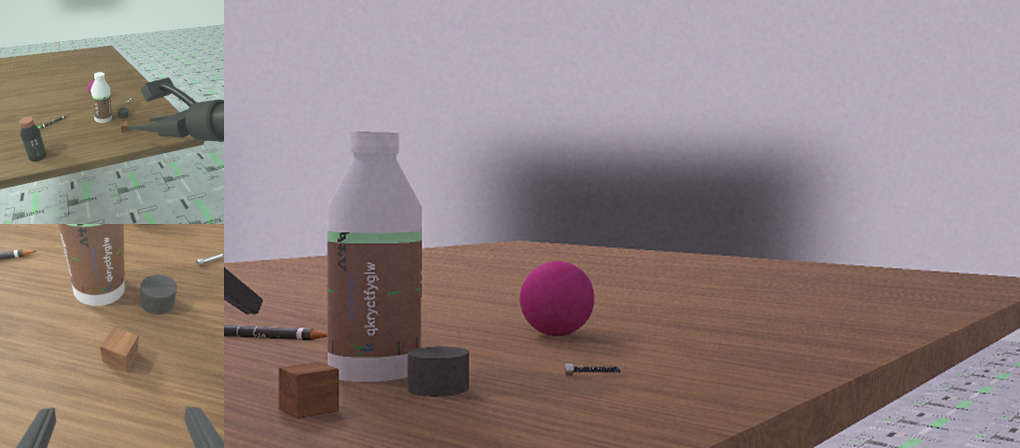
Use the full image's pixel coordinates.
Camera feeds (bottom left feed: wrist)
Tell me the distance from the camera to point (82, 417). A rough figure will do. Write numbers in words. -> Seventeen centimetres.
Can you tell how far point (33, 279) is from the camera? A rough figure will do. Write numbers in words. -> Twenty-nine centimetres.
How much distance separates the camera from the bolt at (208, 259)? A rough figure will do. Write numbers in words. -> Twenty-eight centimetres.
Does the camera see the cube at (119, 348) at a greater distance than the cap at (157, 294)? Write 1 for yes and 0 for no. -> 0
